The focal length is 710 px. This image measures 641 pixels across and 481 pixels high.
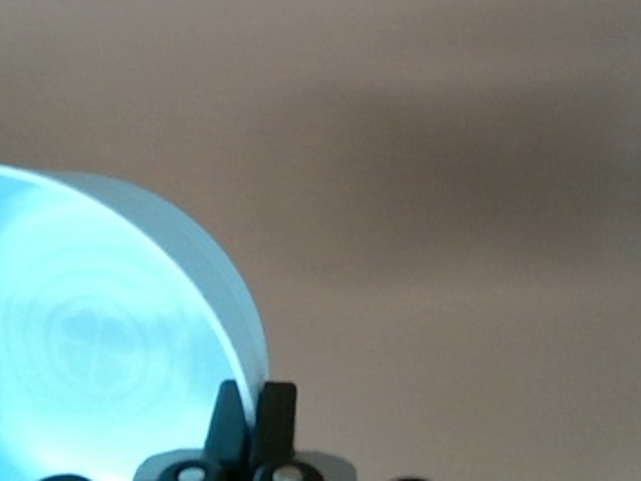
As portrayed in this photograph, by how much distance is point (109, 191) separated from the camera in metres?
0.153

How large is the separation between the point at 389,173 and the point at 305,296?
10.3 centimetres

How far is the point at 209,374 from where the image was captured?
195 mm

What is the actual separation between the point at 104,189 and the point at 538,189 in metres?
0.320

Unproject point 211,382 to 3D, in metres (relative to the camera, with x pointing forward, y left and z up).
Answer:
(0.195, 0.030, -0.038)

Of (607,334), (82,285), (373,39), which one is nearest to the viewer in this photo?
(82,285)

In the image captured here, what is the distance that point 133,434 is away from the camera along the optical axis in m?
0.204

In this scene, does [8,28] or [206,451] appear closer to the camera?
[206,451]

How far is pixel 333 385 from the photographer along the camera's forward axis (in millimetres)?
498

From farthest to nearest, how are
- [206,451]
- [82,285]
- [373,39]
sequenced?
[373,39]
[82,285]
[206,451]

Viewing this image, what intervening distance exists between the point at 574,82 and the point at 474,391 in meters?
0.216

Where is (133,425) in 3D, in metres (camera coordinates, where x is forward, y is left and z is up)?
(0.203, 0.053, -0.052)

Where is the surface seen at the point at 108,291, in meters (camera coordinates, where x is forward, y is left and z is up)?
(0.193, 0.058, -0.014)

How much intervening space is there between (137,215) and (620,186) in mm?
340

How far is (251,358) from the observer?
0.507ft

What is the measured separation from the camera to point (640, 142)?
39.9cm

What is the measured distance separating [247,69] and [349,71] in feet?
0.197

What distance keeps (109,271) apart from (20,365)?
3.9cm

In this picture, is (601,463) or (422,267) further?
(601,463)

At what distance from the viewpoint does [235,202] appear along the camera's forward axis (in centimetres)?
44.6

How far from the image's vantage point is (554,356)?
46.7 centimetres

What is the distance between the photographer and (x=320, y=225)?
446 millimetres

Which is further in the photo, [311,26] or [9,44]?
[9,44]
